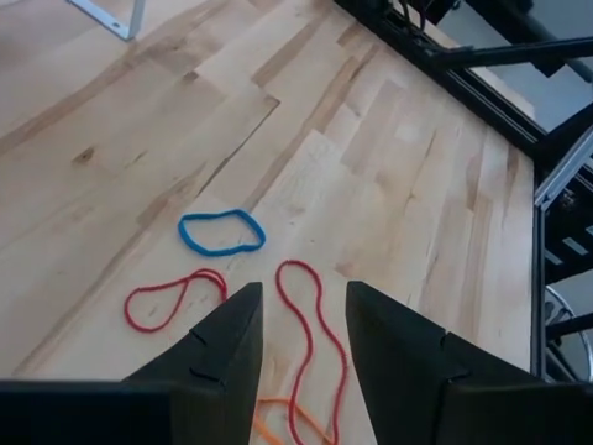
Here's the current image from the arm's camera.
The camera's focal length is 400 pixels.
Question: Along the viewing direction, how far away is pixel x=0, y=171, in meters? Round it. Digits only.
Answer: 0.26

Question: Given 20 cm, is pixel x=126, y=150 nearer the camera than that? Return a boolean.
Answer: False

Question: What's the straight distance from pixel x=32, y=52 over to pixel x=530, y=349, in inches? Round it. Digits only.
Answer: 21

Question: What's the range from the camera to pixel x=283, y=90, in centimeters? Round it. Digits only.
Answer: 45

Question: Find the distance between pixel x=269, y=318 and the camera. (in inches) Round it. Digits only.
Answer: 12

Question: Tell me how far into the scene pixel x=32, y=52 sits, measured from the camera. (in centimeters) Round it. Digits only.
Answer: 32

